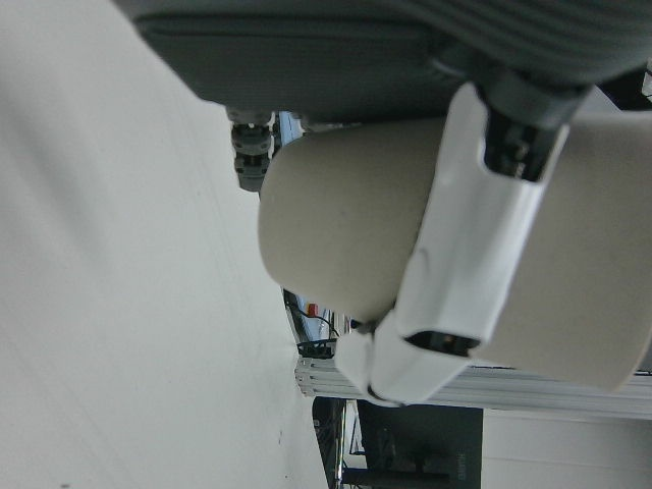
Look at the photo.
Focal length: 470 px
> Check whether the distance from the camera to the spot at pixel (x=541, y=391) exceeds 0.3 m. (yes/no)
yes
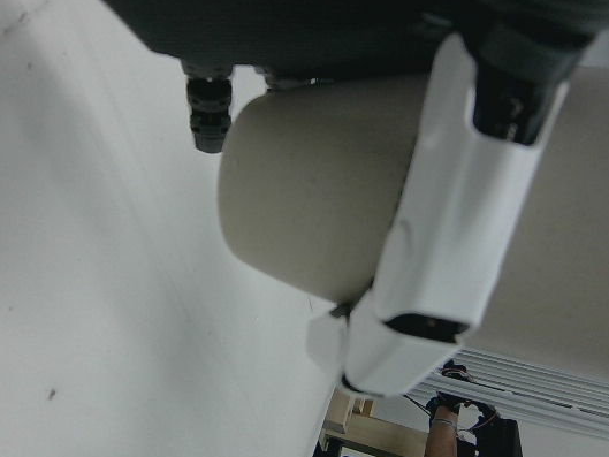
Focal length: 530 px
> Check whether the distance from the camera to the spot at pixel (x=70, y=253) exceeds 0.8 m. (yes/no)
no
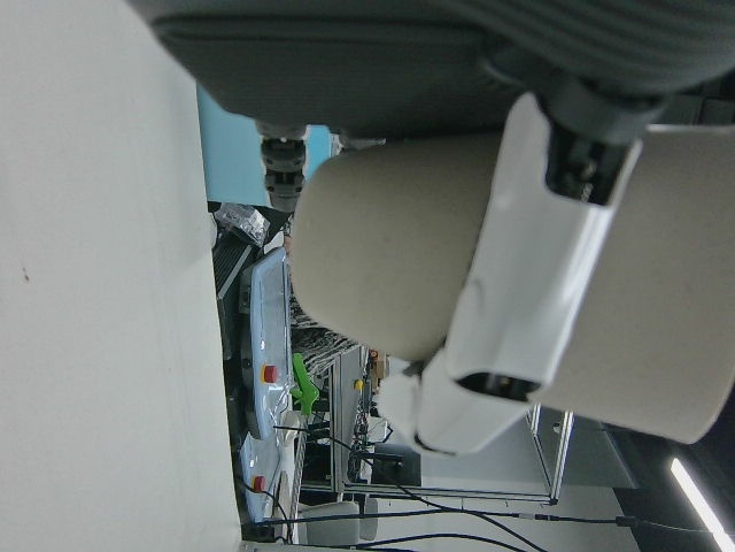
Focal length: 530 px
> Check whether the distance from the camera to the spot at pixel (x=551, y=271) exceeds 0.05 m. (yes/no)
yes
